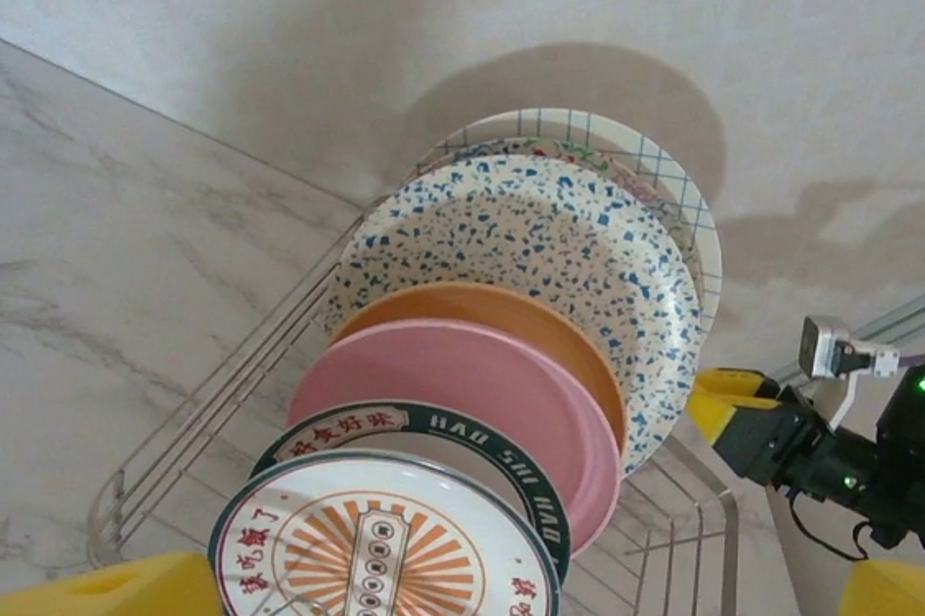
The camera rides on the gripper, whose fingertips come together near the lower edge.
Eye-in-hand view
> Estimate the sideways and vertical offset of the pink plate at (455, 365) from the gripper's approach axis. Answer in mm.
Left 40 mm, then down 83 mm.
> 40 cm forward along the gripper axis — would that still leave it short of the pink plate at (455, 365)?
No.
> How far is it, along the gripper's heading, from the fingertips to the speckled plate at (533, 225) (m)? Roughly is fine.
0.34 m.
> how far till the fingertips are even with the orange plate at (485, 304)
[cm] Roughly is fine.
26 cm.
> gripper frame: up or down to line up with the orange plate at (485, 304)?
Down.
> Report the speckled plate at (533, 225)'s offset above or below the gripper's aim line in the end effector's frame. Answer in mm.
Down 37 mm.
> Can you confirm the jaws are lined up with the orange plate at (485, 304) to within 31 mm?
No.
